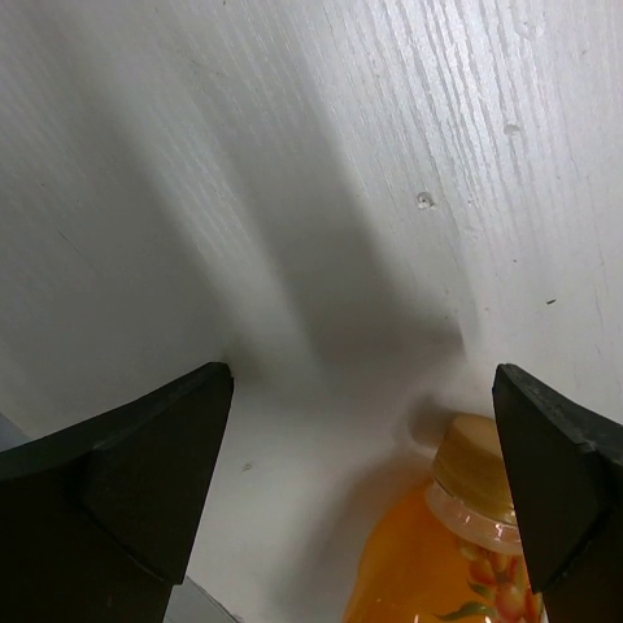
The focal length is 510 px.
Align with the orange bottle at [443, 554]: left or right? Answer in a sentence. That's right.
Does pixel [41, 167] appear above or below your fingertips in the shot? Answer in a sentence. Pixel [41, 167] appears above the fingertips in the shot.
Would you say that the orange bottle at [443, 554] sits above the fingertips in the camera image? No.
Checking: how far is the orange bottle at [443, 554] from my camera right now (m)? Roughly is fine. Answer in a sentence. Its depth is about 0.16 meters.
